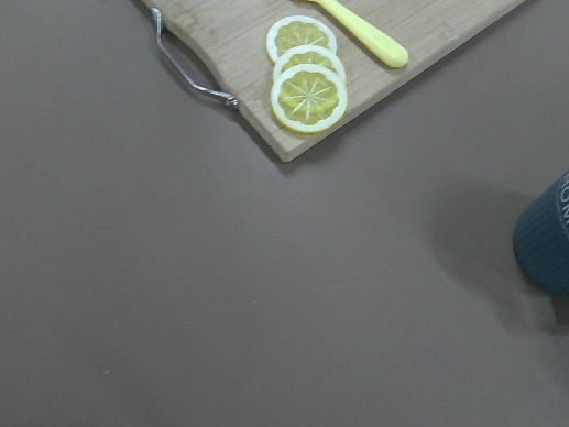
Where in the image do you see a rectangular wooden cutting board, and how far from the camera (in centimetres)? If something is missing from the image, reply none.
(416,13), 44.3 cm

